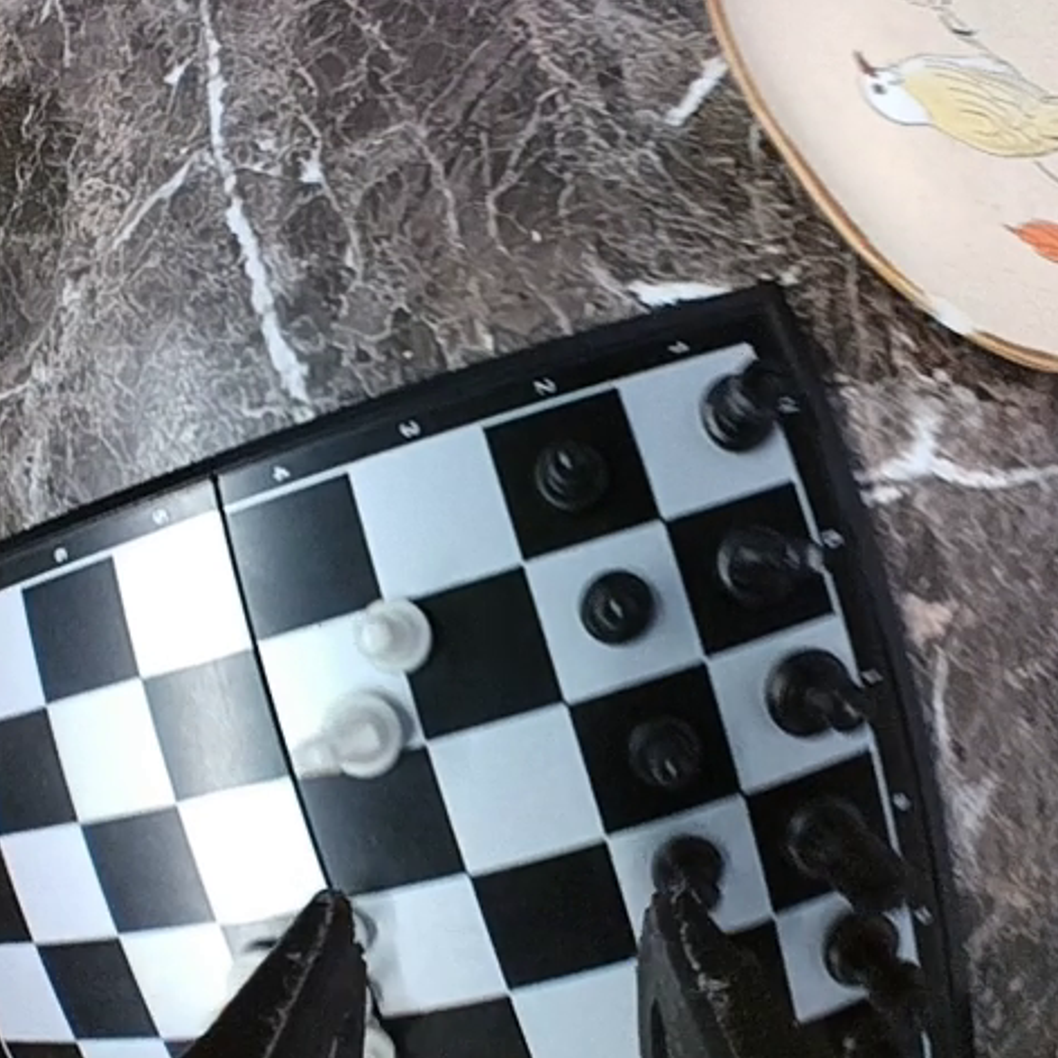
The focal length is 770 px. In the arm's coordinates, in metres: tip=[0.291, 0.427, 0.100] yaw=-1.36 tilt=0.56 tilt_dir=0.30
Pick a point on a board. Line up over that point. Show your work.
Board: at (520, 782)
Going straight down, the gripper lands at: (520, 809)
Gap right in the picture ≈ 0.000 m
Gap up in the picture ≈ 0.006 m
Picture right, in the arm's axes = (cos(yaw), sin(yaw)) = (cos(-1.36), sin(-1.36)) = (0.209, -0.978)
Picture up, in the arm's axes = (-sin(yaw), cos(yaw)) = (0.978, 0.209)
Move = gap right × picture right + gap up × picture up = 0.000 × (0.209, -0.978) + 0.006 × (0.978, 0.209) = (0.006, 0.001) m
Goal = tip + move = (0.291, 0.427) + (0.006, 0.001) = (0.297, 0.428) m
Length of the move = √(0.006² + 0.001²) = 0.006 m
Lined up already (within 0.02 m)? 0.006 < 0.02, so yes
